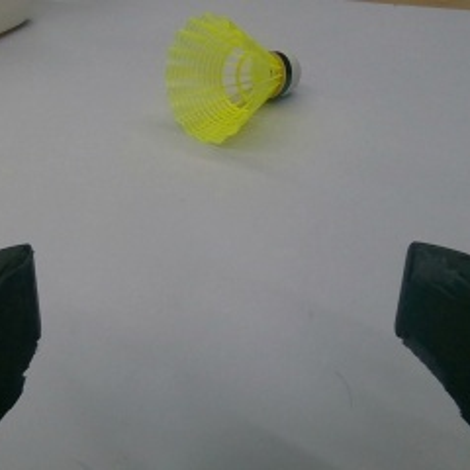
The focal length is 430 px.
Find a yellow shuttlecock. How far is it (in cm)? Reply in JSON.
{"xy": [226, 75], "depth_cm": 25.7}
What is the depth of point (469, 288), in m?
0.074
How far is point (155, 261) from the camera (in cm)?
17.9
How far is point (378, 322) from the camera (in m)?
0.151
